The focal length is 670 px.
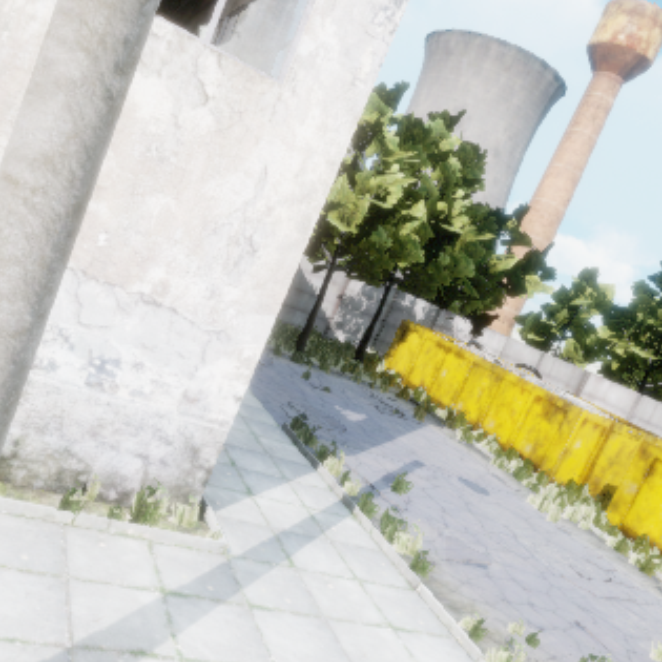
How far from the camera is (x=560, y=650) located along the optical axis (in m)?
9.61

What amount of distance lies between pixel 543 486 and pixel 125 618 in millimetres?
17165

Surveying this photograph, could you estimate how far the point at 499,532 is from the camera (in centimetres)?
1410

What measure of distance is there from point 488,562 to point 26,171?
10.5 m

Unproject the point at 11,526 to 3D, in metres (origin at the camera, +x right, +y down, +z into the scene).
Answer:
(-3.35, 2.05, 6.77)

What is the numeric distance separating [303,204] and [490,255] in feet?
93.9

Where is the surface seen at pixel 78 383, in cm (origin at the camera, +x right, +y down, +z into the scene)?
(-293, 62, 760)

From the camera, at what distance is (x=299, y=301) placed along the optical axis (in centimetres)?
3362

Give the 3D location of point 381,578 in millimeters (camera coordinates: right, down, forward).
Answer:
(692, 3524, 9412)

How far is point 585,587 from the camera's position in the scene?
42.3 feet

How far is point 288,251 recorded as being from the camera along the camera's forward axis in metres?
8.19

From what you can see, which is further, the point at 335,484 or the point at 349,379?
the point at 349,379

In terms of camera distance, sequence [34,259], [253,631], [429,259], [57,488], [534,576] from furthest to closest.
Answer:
[429,259] → [534,576] → [57,488] → [253,631] → [34,259]

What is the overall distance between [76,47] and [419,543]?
30.9 ft

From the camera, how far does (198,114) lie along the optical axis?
7.38 metres

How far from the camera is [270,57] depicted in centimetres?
1245

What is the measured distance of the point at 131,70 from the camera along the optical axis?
9.66 feet

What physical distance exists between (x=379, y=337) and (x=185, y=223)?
28.7 meters

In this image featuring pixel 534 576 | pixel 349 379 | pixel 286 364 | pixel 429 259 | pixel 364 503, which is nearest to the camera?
pixel 364 503

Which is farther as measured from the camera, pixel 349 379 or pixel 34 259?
pixel 349 379

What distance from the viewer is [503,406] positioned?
24.3 m

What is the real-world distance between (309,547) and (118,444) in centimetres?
318
